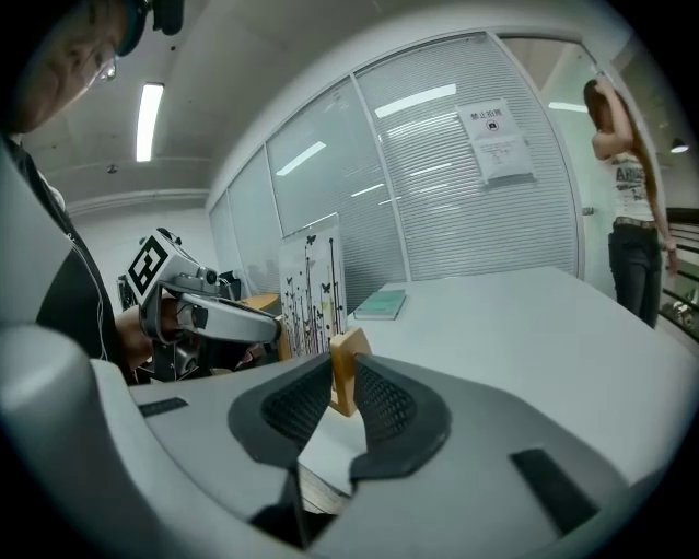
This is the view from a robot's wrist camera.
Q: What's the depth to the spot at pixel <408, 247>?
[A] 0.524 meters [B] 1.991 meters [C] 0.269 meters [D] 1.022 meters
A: D
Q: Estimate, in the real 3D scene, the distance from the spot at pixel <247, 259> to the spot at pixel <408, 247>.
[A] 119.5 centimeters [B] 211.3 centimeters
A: B
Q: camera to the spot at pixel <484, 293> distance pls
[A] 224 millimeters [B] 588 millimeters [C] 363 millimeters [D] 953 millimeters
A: B
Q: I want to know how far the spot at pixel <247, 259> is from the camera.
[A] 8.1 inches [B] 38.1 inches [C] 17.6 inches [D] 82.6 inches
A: D
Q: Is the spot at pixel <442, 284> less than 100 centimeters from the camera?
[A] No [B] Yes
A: B
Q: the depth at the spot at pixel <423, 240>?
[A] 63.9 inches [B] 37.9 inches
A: B
